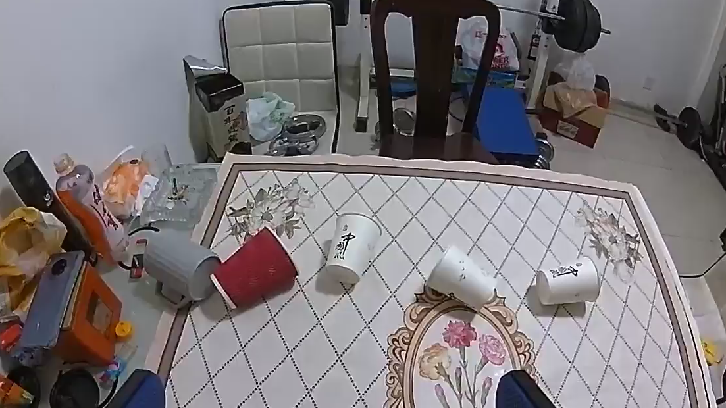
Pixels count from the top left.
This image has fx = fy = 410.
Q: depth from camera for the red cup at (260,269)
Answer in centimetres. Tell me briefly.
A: Roughly 55.0 cm from the viewpoint.
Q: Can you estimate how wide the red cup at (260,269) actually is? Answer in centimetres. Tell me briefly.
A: Close to 7.9 cm.
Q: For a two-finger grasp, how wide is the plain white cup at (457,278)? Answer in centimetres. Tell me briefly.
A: It measures about 5.5 cm.
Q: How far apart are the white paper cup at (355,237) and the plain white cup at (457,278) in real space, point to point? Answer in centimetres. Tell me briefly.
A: The distance is about 15.6 cm.
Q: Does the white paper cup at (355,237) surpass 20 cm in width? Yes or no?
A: no
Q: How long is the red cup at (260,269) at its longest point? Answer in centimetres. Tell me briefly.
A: About 11.1 cm, I think.
